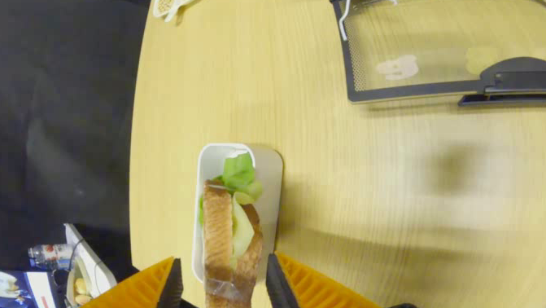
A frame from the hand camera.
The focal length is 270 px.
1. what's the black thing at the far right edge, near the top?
a black stapler
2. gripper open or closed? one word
Open
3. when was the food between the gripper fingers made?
Can't tell from the photo when it was made.
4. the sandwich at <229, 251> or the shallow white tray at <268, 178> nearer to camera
Should be the sandwich.
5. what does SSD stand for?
solid-state drive
